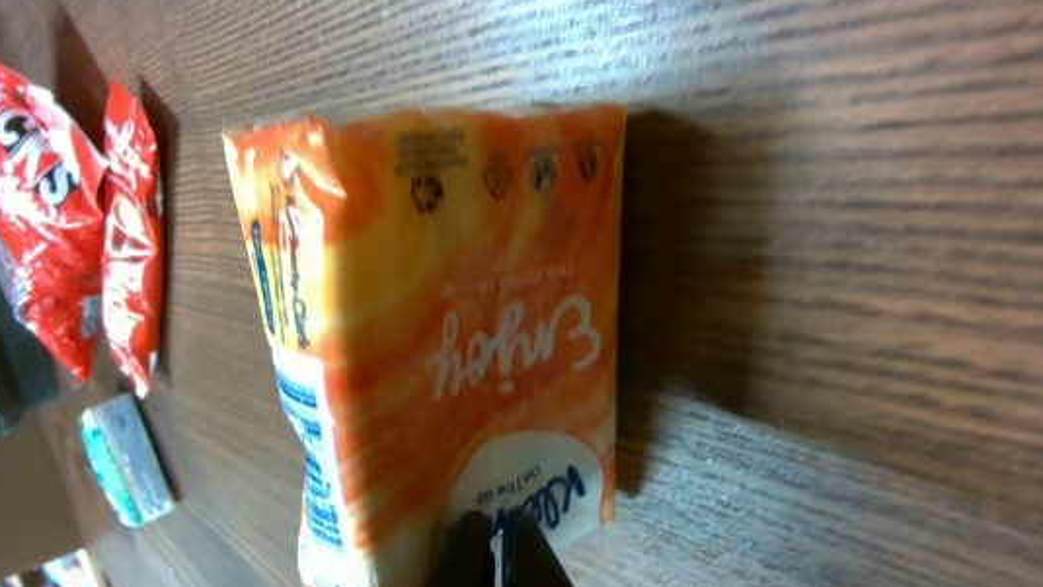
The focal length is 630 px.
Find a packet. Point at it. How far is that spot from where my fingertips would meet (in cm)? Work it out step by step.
Where the fingertips would meet: pixel (495, 540), depth: about 9.5 cm
Packet: pixel (431, 219), depth: about 7.4 cm
Forward = object depth - fingertip depth = 7.4 - 9.5 = -2.1 cm
Right of the fingertips: about -0.7 cm
Down from the fingertips: about -4.5 cm
Total distance = sqrt(forward^2 + right^2 + down^2) = sqrt((-2.1)^2 + (-0.7)^2 + (-4.5)^2) = 5.0 cm
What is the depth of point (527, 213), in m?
0.084
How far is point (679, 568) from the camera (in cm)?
11.5
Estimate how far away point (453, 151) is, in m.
0.074
